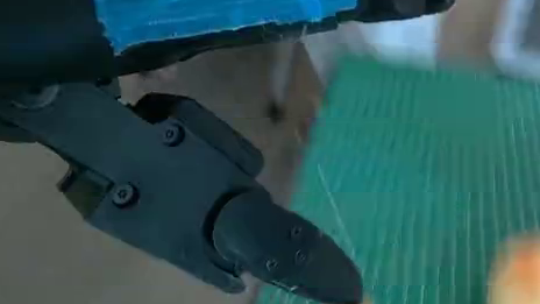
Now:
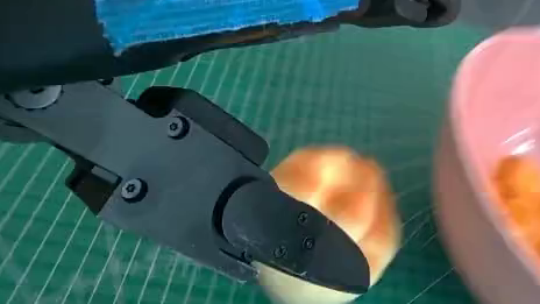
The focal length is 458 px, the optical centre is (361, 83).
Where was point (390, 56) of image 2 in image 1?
out of view
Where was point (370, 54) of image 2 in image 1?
[539, 125]
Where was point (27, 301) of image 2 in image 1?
out of view
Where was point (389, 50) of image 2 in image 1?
out of view
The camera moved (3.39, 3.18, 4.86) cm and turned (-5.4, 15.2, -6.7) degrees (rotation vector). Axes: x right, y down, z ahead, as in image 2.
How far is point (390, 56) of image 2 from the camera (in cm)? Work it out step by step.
Match in image 1: out of view, so can't triangulate
Depth by eye ≈ 37.0 cm
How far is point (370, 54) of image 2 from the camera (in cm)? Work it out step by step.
Match in image 1: (539, 125)
Lens distortion: small
Corrected for the turn = (539, 125) rotated by (5.4, -15.2, 6.7) degrees = (406, 93)
Parallax in y = 93 - 54 = 39 px
Pixels from centre = 93 - 83 = 10 px
Depth = (focal length · move down - pixels from centre · move ahead) / parallax = (458 · 3.18 - 10 · 4.86) / 39 = (1456.44 - 48.6) / 39 = 1407.84 / 39 = 36.1 cm
